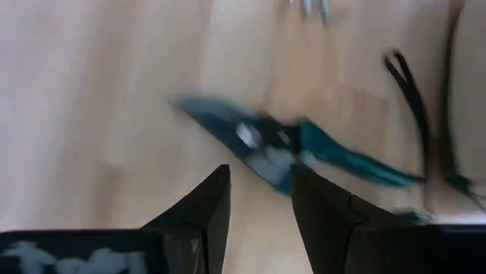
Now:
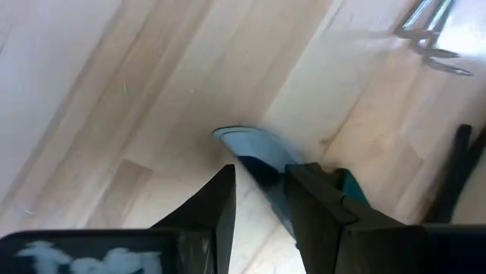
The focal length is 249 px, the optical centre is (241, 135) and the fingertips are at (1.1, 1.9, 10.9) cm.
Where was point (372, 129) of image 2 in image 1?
[305, 83]
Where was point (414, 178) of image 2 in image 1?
[387, 118]
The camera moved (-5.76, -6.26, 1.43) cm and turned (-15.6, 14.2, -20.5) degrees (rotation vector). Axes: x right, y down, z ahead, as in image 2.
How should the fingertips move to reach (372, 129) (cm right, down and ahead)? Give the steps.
Match in image 1: (305, 83)
Lens distortion: small
Corrected for the turn = (305, 83) rotated by (15.6, -14.2, 20.5) degrees = (273, 28)
Parallax in y = 28 − 129 = -101 px
Pixels from centre = 28 − 135 = -107 px
Depth = (focal length × move down − pixels from centre × move ahead) / parallax = (249 × (-6.26) − (-107) × 1.43) / (-101) = (-1558.74 − (-153.01)) / (-101) = -1405.73 / (-101) = 13.9 cm
Right of the camera = (x − centre x) × depth / focal length = (372 − 241) × 13.9 / 249 = 7.3 cm
Down from the camera = (y − centre y) × depth / focal length = (129 − 135) × 13.9 / 249 = -0.3 cm
From the fingertips = (right, down, depth) − fingertips = (7.3, -0.3, 13.9) − (1.1, 1.9, 10.9) = (6.2, -2.2, 3.0) cm
Between the fingers? no
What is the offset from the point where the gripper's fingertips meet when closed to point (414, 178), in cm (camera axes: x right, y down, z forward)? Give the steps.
Match in image 1: (387, 118)
Lens distortion: small
Corrected for the turn = (387, 118) rotated by (15.6, -14.2, 20.5) degrees = (325, 93)
Parallax in x = 325 − 414 = -89 px
Pixels from centre = 325 − 241 = 84 px
Depth = (focal length × move right − pixels from centre × move ahead) / parallax = (249 × (-5.76) − 84 × 1.43) / (-89) = (-1434.24 − 120.12) / (-89) = -1554.36 / (-89) = 17.5 cm
Right of the camera = (x − centre x) × depth / focal length = (414 − 241) × 17.5 / 249 = 12.2 cm
Down from the camera = (y − centre y) × depth / focal length = (178 − 135) × 17.5 / 249 = 3.0 cm
From the fingertips = (right, down, depth) − fingertips = (12.2, 3.0, 17.5) − (1.1, 1.9, 10.9) = (11.1, 1.1, 6.6) cm
Between the fingers? no
